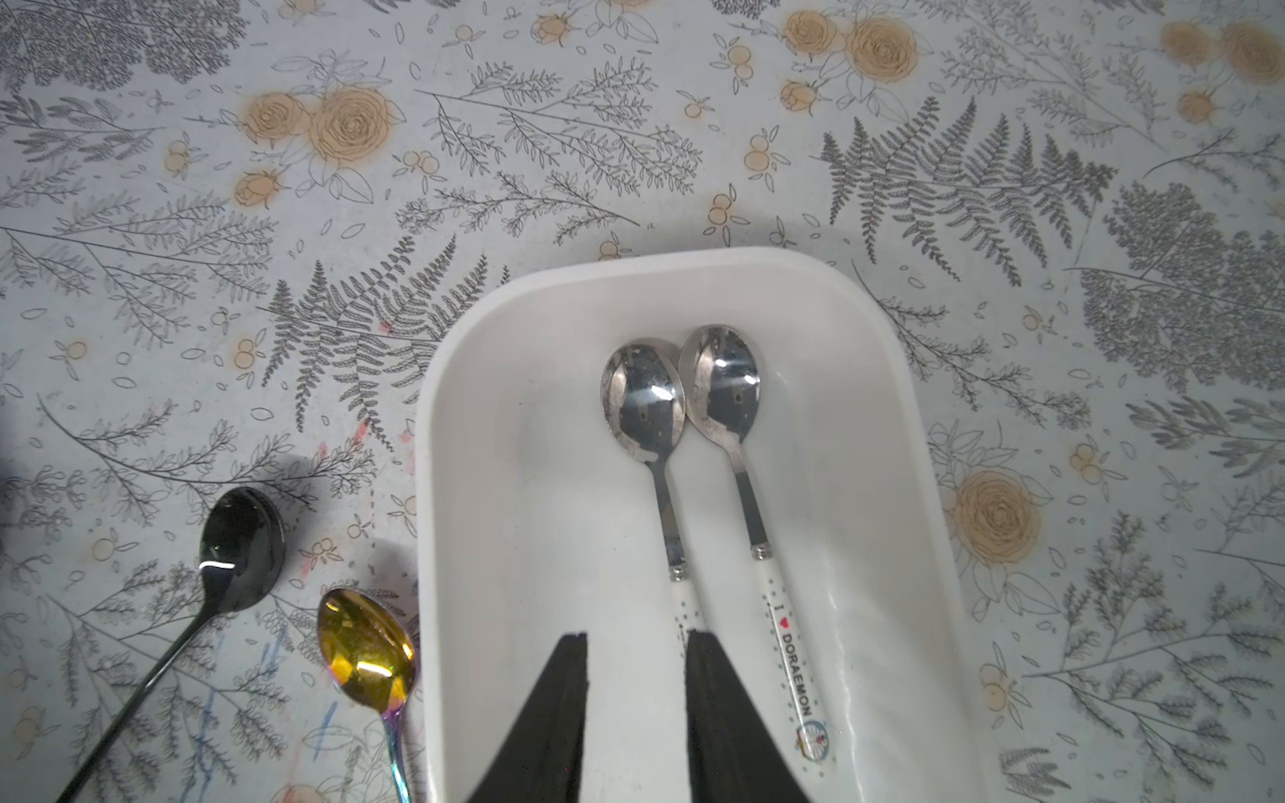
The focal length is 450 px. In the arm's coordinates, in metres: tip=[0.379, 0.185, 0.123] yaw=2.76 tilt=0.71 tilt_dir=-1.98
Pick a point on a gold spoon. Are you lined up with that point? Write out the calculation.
Gold spoon: pixel (368, 650)
Spot straight below the gripper: (634, 588)
Offset right in the image: about -0.104 m
Offset up in the image: about -0.020 m
Image right, in the arm's axes = (cos(yaw), sin(yaw)) = (cos(2.76), sin(2.76)) = (-0.928, 0.372)
Image up, in the arm's axes = (-sin(yaw), cos(yaw)) = (-0.372, -0.928)
Move = offset right * image right + offset up * image up = -0.104 * (-0.928, 0.372) + (-0.020) * (-0.372, -0.928) = (0.104, -0.020) m
Goal = tip + move = (0.379, 0.185) + (0.104, -0.020) = (0.483, 0.165) m
Distance to move = sqrt(0.104^2 + (-0.020)^2) = 0.106 m
Lined up (within 0.02 m)? 0.106 >= 0.02, so no
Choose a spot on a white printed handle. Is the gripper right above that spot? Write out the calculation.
White printed handle: pixel (796, 664)
Spot straight below the gripper: (634, 588)
Offset right in the image: about 0.067 m
Offset up in the image: about -0.027 m
Image right, in the arm's axes = (cos(yaw), sin(yaw)) = (cos(2.76), sin(2.76)) = (-0.928, 0.372)
Image up, in the arm's axes = (-sin(yaw), cos(yaw)) = (-0.372, -0.928)
Move = offset right * image right + offset up * image up = 0.067 * (-0.928, 0.372) + (-0.027) * (-0.372, -0.928) = (-0.052, 0.050) m
Goal = tip + move = (0.379, 0.185) + (-0.052, 0.050) = (0.327, 0.235) m
Distance to move = sqrt((-0.052)^2 + 0.050^2) = 0.072 m
Lined up (within 0.02 m)? 0.072 >= 0.02, so no
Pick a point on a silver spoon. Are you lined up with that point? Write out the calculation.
Silver spoon: pixel (243, 542)
Spot straight below the gripper: (634, 588)
Offset right in the image: about -0.156 m
Offset up in the image: about 0.017 m
Image right, in the arm's axes = (cos(yaw), sin(yaw)) = (cos(2.76), sin(2.76)) = (-0.928, 0.372)
Image up, in the arm's axes = (-sin(yaw), cos(yaw)) = (-0.372, -0.928)
Move = offset right * image right + offset up * image up = -0.156 * (-0.928, 0.372) + 0.017 * (-0.372, -0.928) = (0.138, -0.074) m
Goal = tip + move = (0.379, 0.185) + (0.138, -0.074) = (0.517, 0.111) m
Distance to move = sqrt(0.138^2 + (-0.074)^2) = 0.157 m
Lined up (within 0.02 m)? 0.157 >= 0.02, so no
